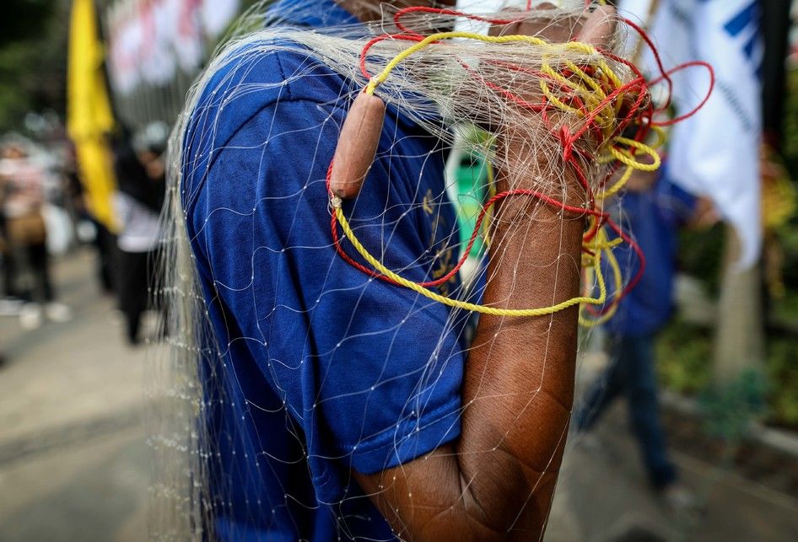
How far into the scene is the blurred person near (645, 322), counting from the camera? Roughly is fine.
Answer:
around 130 in
